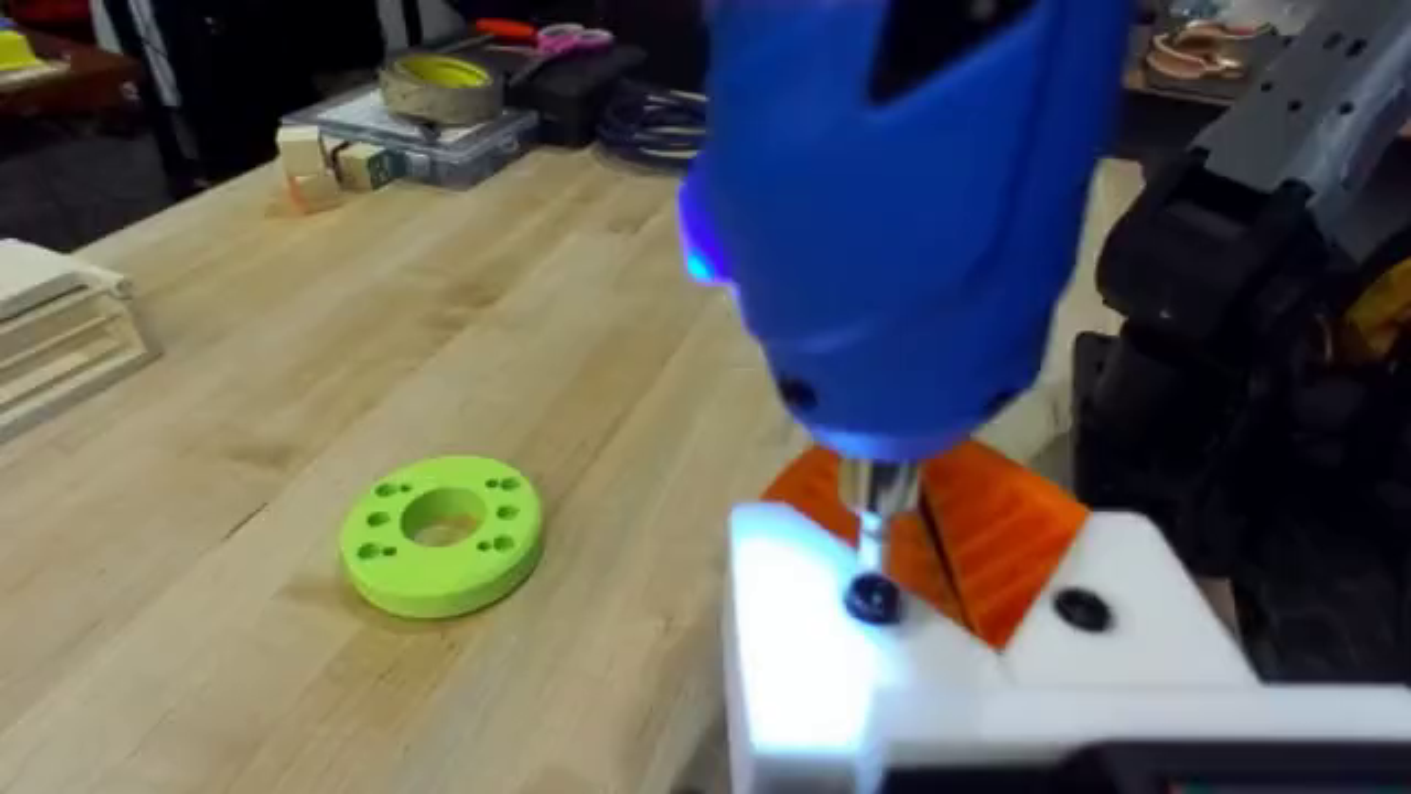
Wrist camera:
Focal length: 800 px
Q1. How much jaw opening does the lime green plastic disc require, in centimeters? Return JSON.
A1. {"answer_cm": 8.6}

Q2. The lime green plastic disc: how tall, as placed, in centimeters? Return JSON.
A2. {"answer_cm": 2.1}

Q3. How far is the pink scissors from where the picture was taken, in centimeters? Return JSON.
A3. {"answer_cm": 83.6}

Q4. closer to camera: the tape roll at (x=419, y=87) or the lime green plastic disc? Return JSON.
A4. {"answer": "lime green plastic disc"}

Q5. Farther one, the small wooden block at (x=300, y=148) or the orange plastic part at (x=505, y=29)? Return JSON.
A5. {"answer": "orange plastic part"}

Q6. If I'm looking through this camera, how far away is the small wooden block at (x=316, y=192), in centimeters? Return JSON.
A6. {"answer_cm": 64.5}

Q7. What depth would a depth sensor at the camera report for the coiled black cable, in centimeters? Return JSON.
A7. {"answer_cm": 82.3}

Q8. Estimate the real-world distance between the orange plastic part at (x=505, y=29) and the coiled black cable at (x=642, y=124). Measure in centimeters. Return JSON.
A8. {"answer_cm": 19.2}

